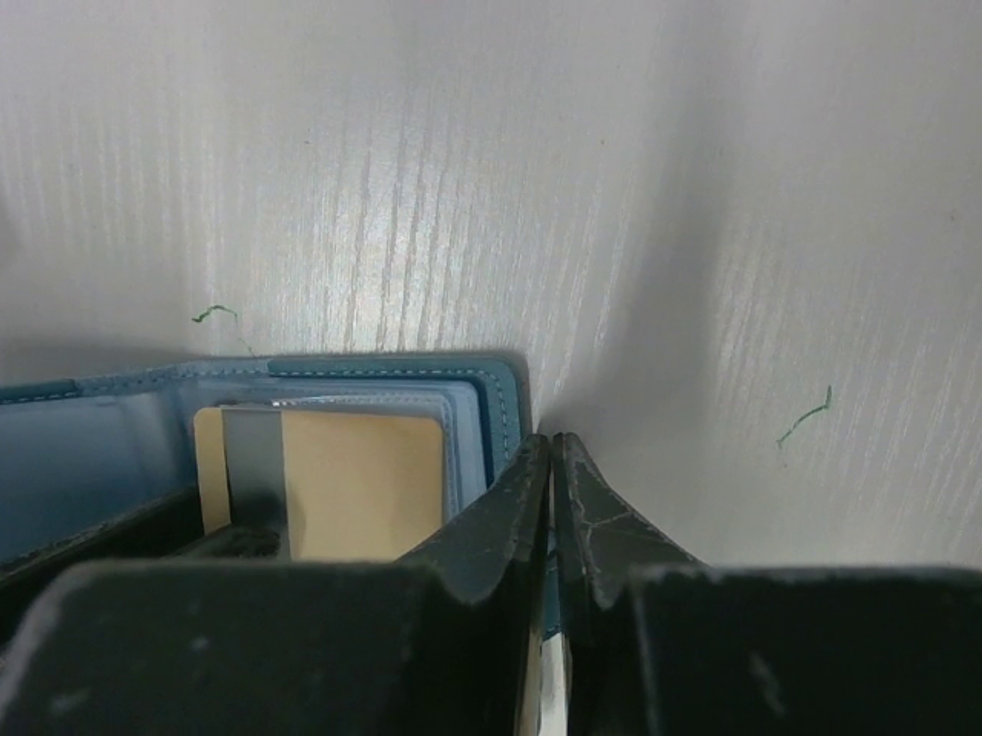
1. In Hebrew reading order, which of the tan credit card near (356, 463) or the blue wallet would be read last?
the blue wallet
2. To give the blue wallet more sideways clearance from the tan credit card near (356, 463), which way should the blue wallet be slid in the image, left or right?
left
